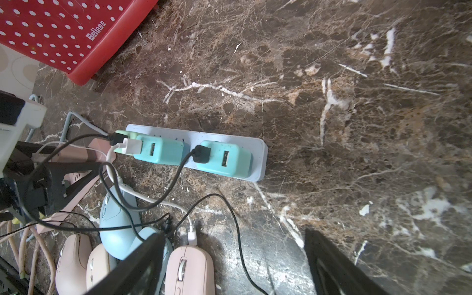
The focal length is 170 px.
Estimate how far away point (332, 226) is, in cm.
16.4
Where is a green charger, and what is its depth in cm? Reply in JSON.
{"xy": [158, 153], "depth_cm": 16.8}
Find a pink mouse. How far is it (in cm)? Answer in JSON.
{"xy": [189, 267], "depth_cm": 18.7}
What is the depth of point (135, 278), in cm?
7.0
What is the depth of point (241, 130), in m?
0.22
